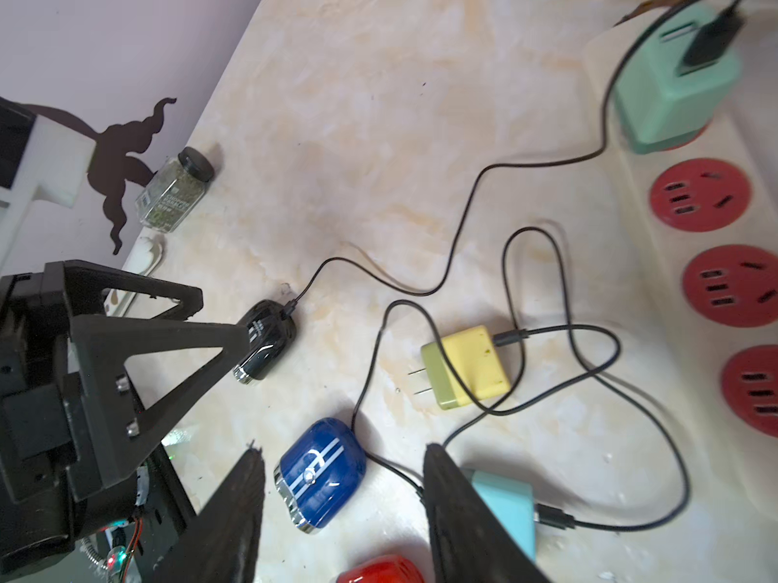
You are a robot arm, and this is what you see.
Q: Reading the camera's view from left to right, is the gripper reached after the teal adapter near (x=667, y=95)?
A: no
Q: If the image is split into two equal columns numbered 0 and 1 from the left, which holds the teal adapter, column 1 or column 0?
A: column 1
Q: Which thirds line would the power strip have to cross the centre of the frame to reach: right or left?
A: left
